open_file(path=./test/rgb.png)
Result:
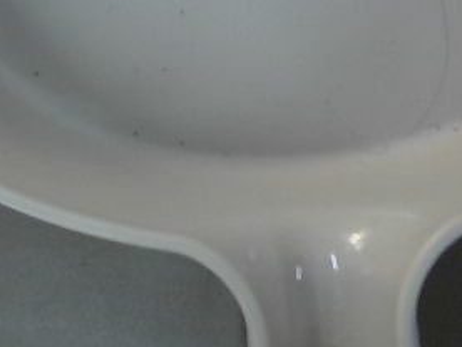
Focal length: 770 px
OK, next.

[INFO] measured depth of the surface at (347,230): 0.138 m
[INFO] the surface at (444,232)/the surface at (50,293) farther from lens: The surface at (50,293)
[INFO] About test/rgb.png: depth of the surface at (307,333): 0.135 m
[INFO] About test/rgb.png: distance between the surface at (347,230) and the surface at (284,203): 0.018 m
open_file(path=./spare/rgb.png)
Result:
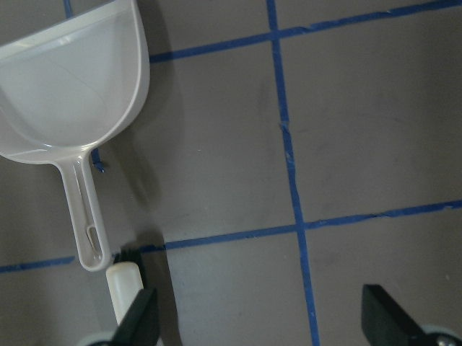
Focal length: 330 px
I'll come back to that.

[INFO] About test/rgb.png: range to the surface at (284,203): 0.153 m
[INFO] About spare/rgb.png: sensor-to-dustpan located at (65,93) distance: 0.436 m
